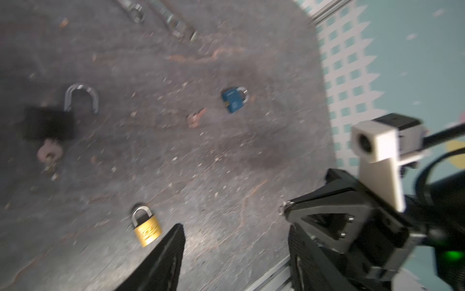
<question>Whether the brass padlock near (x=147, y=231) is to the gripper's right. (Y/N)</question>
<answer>N</answer>
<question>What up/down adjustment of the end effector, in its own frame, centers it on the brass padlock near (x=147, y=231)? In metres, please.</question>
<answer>down 0.092 m</answer>
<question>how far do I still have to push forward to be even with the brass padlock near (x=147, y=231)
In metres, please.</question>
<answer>0.068 m</answer>
